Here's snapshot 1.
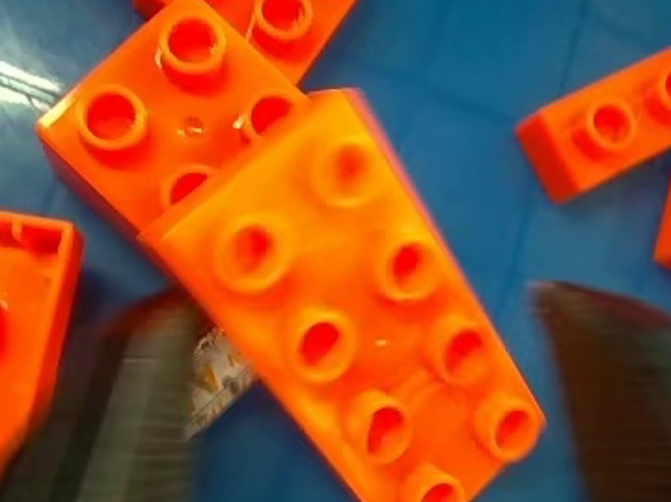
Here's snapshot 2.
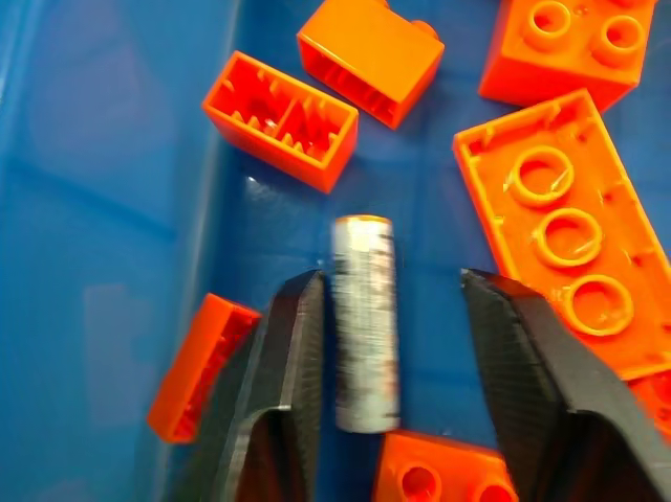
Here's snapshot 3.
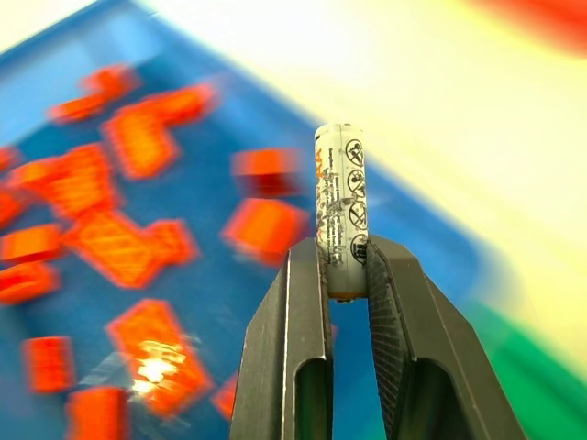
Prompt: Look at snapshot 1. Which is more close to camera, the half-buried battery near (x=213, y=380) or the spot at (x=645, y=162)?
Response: half-buried battery near (x=213, y=380)

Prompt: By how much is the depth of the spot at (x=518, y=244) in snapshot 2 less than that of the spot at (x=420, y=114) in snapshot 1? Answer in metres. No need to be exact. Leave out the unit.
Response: 0.04

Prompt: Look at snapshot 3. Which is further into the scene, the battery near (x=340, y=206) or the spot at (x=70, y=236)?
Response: spot at (x=70, y=236)

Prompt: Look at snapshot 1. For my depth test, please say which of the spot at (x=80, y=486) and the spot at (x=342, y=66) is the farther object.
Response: spot at (x=342, y=66)

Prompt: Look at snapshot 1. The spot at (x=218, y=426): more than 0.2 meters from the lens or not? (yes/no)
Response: no

